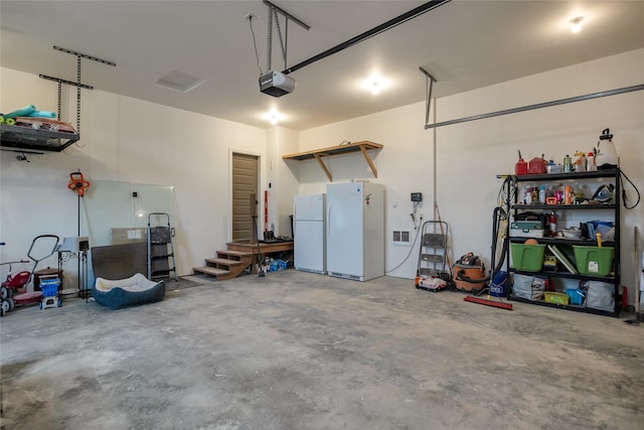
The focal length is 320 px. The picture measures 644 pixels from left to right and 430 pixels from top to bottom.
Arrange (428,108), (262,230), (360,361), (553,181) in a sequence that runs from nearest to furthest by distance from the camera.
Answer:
(360,361) < (553,181) < (428,108) < (262,230)

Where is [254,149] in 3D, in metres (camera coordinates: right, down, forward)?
(-1.58, -1.52, 7.52)

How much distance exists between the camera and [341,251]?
20.0 feet

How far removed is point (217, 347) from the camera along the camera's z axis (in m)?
3.00

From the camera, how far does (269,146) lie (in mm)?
7648

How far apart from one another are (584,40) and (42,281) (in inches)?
289

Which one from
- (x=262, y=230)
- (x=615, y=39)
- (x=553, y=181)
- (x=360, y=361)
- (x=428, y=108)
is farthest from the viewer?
(x=262, y=230)

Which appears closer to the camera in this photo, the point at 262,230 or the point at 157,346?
the point at 157,346

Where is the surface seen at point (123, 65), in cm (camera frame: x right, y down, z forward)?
(-273, -204, 444)

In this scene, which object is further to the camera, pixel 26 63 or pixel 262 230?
pixel 262 230

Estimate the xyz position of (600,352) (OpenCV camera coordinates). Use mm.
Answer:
(2425, 1201, 2818)

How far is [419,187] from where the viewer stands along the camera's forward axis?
5938 millimetres

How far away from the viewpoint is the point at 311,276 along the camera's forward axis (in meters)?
6.33

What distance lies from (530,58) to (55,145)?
21.8 ft

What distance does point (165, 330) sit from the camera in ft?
11.3

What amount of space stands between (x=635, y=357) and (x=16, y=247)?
7.16 metres

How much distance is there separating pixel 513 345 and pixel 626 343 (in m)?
1.06

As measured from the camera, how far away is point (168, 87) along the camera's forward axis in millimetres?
5227

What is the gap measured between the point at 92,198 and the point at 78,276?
1228 millimetres

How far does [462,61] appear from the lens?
170 inches

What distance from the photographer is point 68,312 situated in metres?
4.07

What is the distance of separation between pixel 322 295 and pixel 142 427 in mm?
3166

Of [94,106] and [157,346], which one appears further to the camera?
[94,106]
